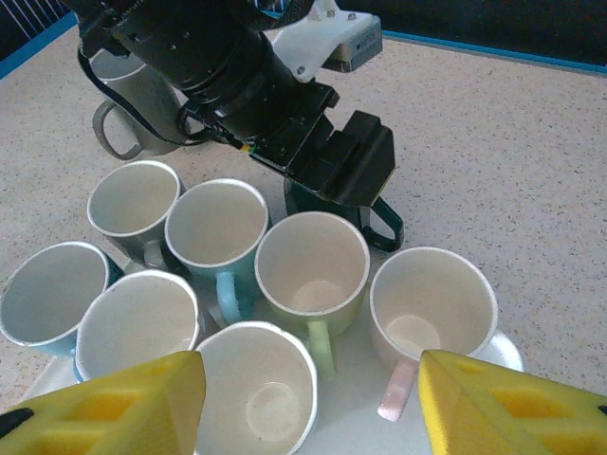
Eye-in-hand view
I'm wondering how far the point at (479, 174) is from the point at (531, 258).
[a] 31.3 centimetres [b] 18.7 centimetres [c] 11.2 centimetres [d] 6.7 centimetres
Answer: [c] 11.2 centimetres
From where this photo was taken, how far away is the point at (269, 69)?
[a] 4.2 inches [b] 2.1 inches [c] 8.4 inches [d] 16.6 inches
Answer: [c] 8.4 inches
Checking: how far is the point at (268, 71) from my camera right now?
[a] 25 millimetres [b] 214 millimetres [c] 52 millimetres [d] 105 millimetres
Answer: [b] 214 millimetres
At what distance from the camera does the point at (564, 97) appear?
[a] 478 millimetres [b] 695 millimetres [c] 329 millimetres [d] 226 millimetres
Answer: [a] 478 millimetres
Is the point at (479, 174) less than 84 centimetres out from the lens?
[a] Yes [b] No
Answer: [a] Yes
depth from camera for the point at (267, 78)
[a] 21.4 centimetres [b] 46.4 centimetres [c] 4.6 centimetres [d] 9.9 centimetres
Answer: [a] 21.4 centimetres
